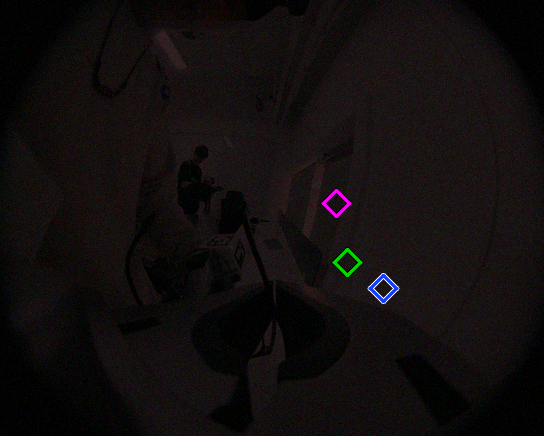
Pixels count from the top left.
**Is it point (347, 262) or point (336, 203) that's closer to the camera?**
Point (347, 262) is closer to the camera.

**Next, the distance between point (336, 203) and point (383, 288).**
~30.0 inches

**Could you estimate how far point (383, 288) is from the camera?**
Somewhere near 12.4 inches.

